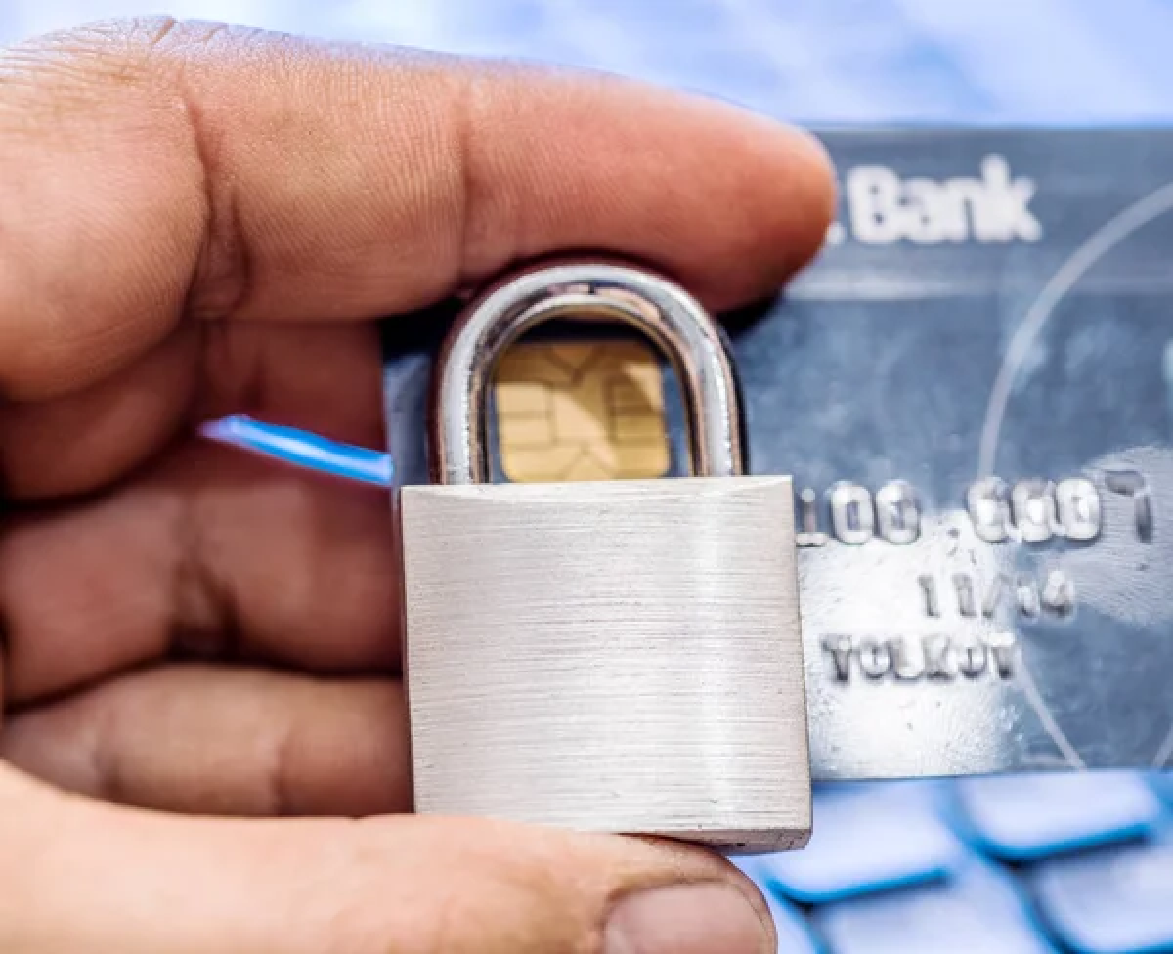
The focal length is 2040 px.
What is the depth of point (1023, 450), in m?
0.170
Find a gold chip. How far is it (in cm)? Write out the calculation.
Location: (581, 411)
Edges: (497, 407), (663, 417)
Apparent span = √((663 − 497)² + (417 − 407)²) = 166 px
Physical span ≈ 1.4 cm
Depth = focal length × physical span / apparent span = 2040 × 1.4 / 166 = 17.2 cm
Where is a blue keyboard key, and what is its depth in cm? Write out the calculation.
Location: (867, 843)
Edges: (763, 876), (941, 820)
Apparent span = √((941 − 763)² + (876 − 820)²) = 187 px
Physical span ≈ 1.6 cm
Depth = focal length × physical span / apparent span = 2040 × 1.6 / 187 = 17.5 cm
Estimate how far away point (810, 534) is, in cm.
16.7
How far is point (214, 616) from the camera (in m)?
0.177
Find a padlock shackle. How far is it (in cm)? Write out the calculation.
Location: (581, 305)
Edges: (436, 368), (730, 356)
Apparent span = √((730 − 436)² + (368 − 356)²) = 294 px
Physical span ≈ 2.3 cm
Depth = focal length × physical span / apparent span = 2040 × 2.3 / 294 = 16.0 cm
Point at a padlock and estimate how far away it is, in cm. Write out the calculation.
Location: (605, 603)
Edges: (534, 268), (651, 831)
Apparent span = √((651 − 534)² + (831 − 268)²) = 575 px
Physical span ≈ 4.1 cm
Depth = focal length × physical span / apparent span = 2040 × 4.1 / 575 = 14.5 cm
